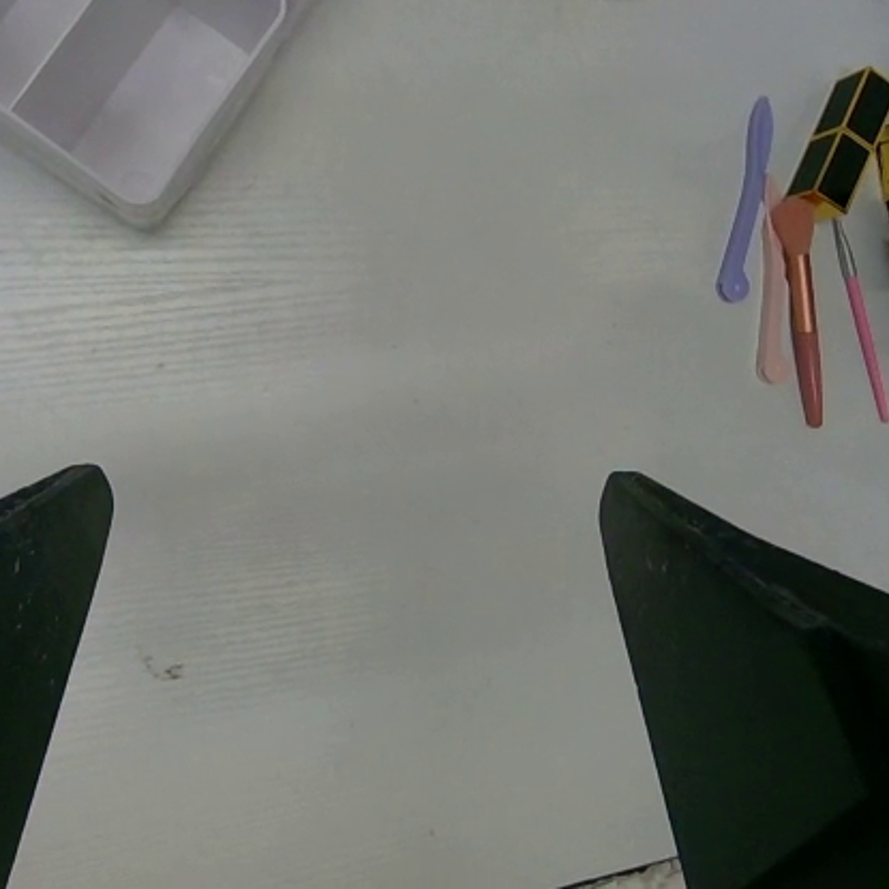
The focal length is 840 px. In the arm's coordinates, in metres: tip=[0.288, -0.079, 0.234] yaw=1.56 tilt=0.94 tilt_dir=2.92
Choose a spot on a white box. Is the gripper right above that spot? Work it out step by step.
White box: pixel (101, 9)
Where the gripper would land: (235, 440)
Gap right in the picture ≈ -0.054 m
Gap up in the picture ≈ 0.142 m
Picture right, in the arm's axes = (cos(yaw), sin(yaw)) = (cos(1.56), sin(1.56)) = (0.011, 1.000)
Picture up, in the arm's axes = (-sin(yaw), cos(yaw)) = (-1.000, 0.011)
Move = gap right × picture right + gap up × picture up = -0.054 × (0.011, 1.000) + 0.142 × (-1.000, 0.011) = (-0.143, -0.052) m
Goal = tip + move = (0.288, -0.079) + (-0.143, -0.052) = (0.145, -0.131) m
Distance to move = √((-0.143)² + (-0.052)²) = 0.152 m
Lined up (within 0.02 m)? 0.152 ≥ 0.02, so no
